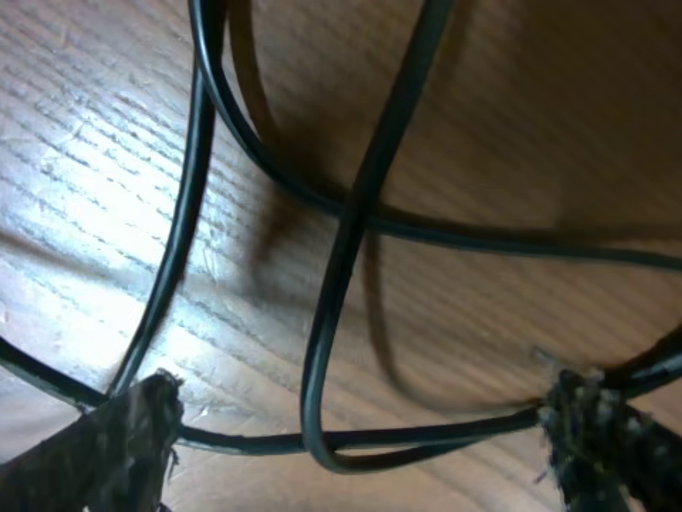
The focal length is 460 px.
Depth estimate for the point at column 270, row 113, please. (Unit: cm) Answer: 10.6
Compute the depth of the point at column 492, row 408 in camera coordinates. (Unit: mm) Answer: 146
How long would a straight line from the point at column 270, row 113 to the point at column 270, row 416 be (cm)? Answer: 9.0
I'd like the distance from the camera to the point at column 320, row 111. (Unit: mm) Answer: 107
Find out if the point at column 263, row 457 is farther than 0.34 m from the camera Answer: no
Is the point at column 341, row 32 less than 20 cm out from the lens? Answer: yes
